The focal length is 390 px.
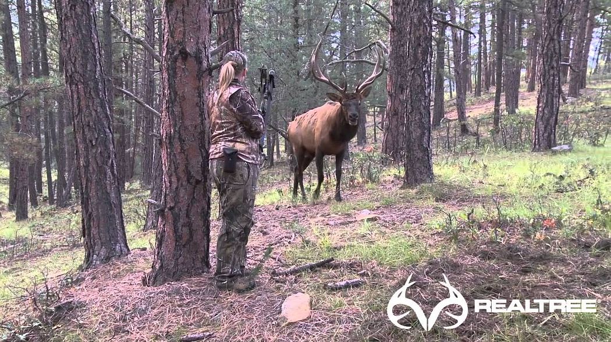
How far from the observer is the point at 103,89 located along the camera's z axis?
5535 mm

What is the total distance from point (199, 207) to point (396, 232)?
2.48 meters

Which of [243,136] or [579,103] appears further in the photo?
[579,103]

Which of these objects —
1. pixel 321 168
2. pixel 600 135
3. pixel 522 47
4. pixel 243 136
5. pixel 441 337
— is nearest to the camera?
pixel 441 337

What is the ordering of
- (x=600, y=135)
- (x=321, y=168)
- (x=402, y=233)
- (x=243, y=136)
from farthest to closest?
(x=600, y=135) > (x=321, y=168) > (x=402, y=233) > (x=243, y=136)

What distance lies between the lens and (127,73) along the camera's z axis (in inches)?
963

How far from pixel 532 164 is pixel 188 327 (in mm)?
8328

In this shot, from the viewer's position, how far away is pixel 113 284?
4.56 m

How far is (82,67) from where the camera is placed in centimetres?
531

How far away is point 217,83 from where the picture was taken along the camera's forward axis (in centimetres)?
392

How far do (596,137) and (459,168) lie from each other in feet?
20.1

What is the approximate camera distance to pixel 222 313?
3520mm

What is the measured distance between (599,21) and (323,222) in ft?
104

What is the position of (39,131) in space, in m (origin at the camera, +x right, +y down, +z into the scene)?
(-13.20, -1.95, 19.58)

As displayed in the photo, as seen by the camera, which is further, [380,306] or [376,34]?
[376,34]

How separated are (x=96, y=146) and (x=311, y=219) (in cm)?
341

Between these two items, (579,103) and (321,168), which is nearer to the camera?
(321,168)

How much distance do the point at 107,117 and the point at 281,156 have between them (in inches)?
924

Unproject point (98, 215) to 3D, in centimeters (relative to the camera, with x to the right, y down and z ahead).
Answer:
(-287, 62, 546)

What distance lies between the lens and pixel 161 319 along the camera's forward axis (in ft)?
11.7

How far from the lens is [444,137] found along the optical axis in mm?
18328

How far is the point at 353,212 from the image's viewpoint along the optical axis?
666 centimetres

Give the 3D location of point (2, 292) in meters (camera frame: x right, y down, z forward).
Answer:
(-4.32, 1.74, 5.62)
